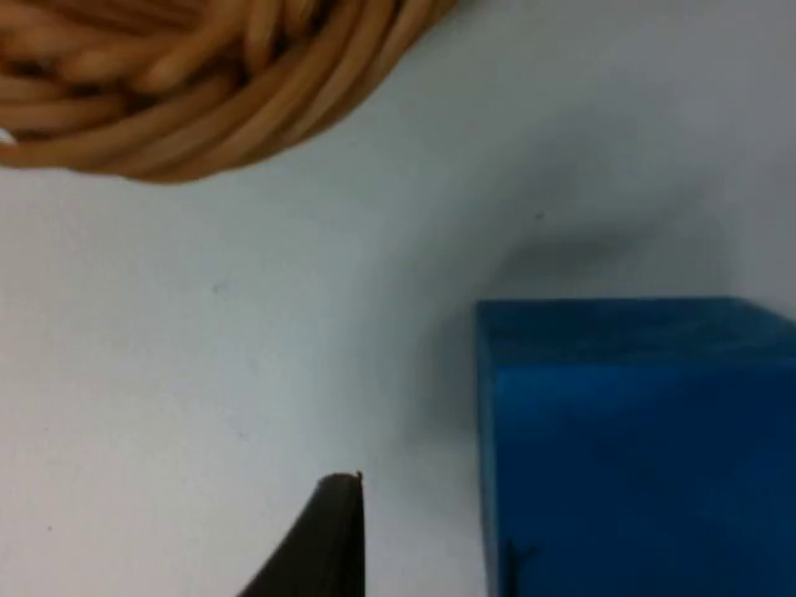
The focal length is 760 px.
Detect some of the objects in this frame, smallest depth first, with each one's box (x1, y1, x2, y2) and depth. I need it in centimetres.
brown wicker basket: [0, 0, 455, 183], 7.3 cm
blue box: [478, 298, 796, 597], 9.6 cm

